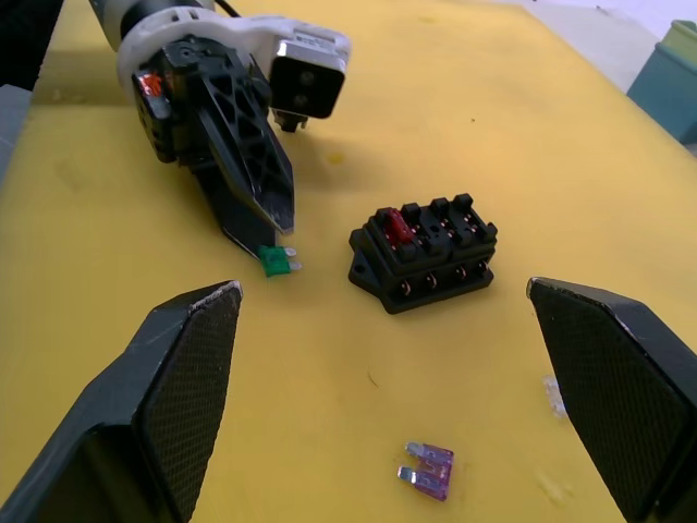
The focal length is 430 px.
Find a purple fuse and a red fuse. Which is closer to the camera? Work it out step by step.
Purple fuse: at (429, 478), depth ≈ 15.8 cm
Red fuse: at (398, 231), depth ≈ 19.9 cm
Comparison: 15.8 < 19.9
Closer to the camera: purple fuse
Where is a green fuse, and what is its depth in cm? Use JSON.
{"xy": [272, 256], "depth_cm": 21.1}
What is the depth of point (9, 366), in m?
0.161
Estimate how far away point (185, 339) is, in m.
0.070
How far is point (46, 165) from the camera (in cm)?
23.3
